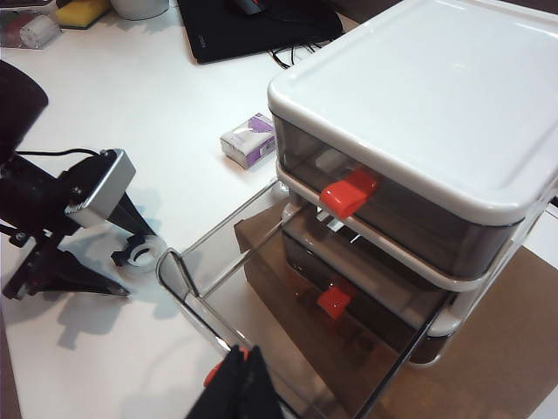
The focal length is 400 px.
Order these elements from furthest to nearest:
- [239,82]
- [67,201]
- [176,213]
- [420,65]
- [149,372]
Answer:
[239,82] → [176,213] → [149,372] → [67,201] → [420,65]

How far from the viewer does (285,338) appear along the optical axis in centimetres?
36.7

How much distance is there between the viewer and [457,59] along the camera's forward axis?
0.210m

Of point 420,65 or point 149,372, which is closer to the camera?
point 420,65

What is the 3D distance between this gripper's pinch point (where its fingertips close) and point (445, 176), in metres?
0.105

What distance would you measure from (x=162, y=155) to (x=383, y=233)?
1.371ft

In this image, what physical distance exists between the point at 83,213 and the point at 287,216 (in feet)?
0.530

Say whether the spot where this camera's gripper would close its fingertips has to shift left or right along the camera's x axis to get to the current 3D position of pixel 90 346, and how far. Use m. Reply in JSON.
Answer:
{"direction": "left", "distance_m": 0.172}

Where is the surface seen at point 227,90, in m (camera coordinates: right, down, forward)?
(-0.092, -0.191, 0.644)

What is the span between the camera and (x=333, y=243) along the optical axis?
25.5 cm

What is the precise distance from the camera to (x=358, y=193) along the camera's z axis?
18.8cm

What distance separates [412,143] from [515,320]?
0.182 m

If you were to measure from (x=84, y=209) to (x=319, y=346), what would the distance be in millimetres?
204

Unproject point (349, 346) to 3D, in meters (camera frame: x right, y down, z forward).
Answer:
(0.044, 0.094, 0.270)

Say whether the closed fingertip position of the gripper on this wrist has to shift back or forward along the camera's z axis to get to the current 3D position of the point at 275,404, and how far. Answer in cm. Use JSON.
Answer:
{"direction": "back", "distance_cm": 1.8}

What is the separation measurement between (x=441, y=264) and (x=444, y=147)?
0.176 ft

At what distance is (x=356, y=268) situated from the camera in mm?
244

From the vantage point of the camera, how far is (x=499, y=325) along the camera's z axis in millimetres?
273

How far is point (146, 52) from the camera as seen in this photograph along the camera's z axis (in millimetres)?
740

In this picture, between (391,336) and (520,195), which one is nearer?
(520,195)

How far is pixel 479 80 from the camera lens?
7.73 inches

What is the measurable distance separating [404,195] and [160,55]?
0.681 m

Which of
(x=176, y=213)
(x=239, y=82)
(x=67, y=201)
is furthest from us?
(x=239, y=82)

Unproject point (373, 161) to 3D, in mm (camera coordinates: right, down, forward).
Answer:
(38, -20, 169)

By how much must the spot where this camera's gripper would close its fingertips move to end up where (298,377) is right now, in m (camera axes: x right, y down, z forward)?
(0.022, 0.109, 0.248)

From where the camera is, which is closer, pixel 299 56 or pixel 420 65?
pixel 420 65

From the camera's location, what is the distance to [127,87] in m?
0.664
